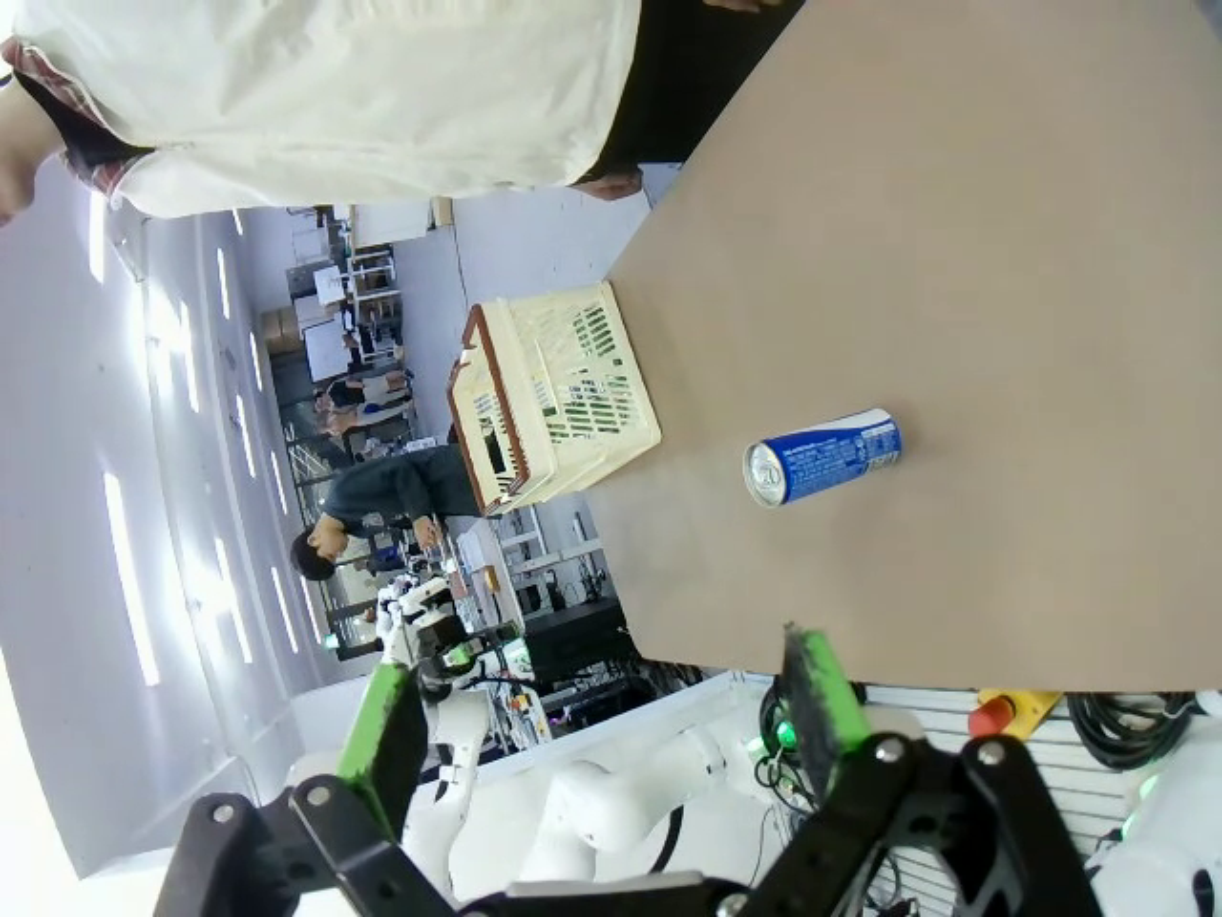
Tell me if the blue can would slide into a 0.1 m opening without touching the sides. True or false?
true
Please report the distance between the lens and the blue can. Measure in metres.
0.534 m
